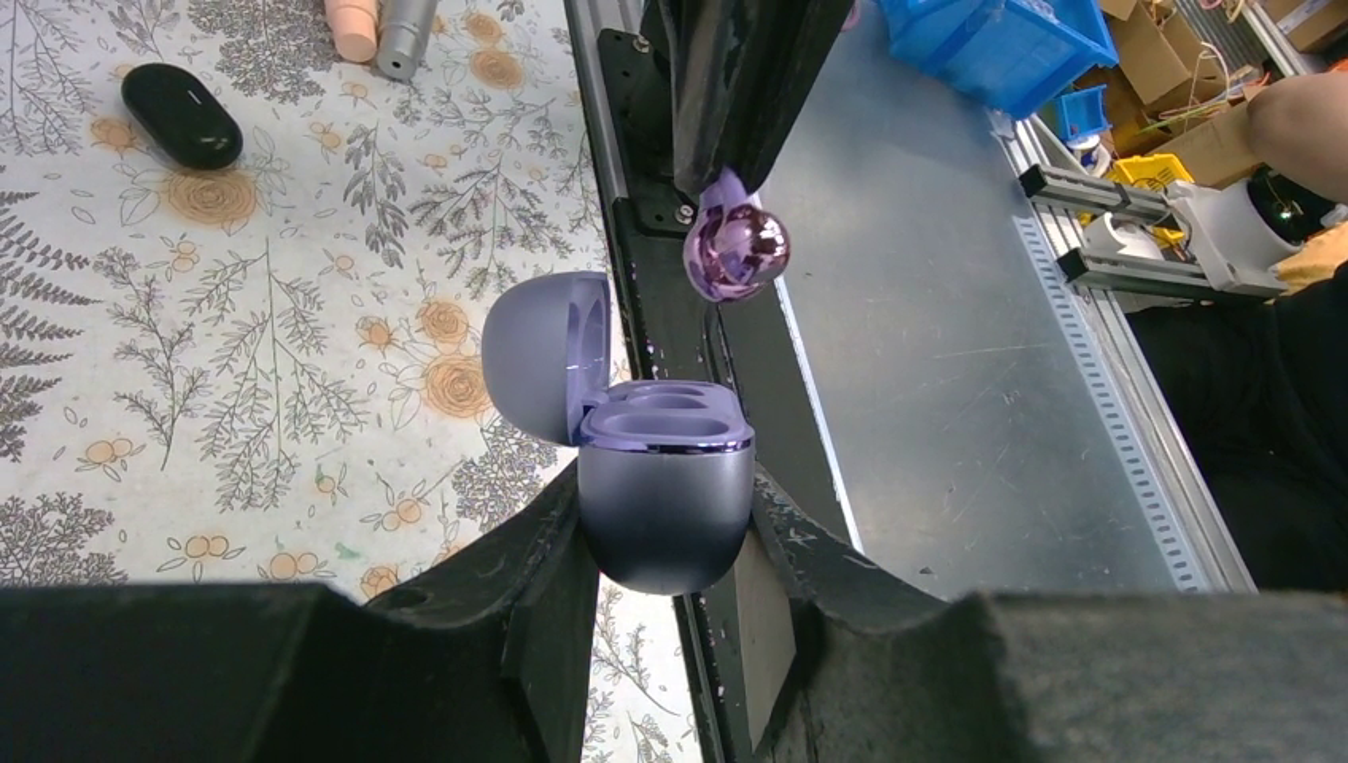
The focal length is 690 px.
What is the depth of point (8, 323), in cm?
31.1
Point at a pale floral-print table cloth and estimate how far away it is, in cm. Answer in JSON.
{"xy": [255, 436], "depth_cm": 33.6}
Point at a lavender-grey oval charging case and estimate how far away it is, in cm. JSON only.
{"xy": [662, 433], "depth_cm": 10.1}
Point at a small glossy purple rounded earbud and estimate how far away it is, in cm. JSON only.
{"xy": [736, 245], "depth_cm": 11.5}
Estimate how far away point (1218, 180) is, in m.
2.657
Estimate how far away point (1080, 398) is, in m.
0.648
